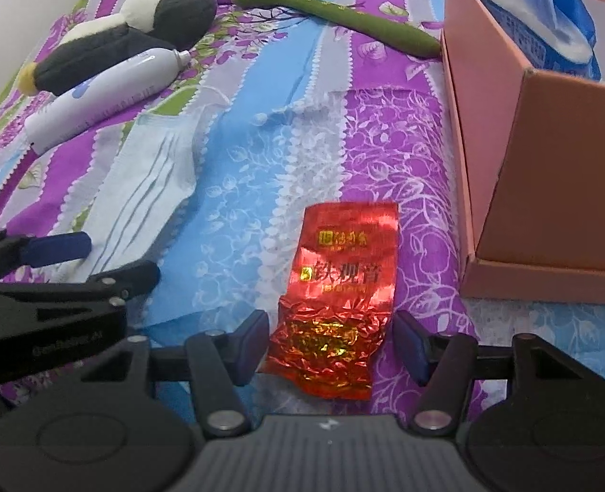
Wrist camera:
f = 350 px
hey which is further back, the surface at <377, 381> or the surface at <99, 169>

The surface at <99, 169> is deeper.

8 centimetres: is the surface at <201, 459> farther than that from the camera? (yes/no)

no

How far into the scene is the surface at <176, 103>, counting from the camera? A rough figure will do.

Close to 35 centimetres.

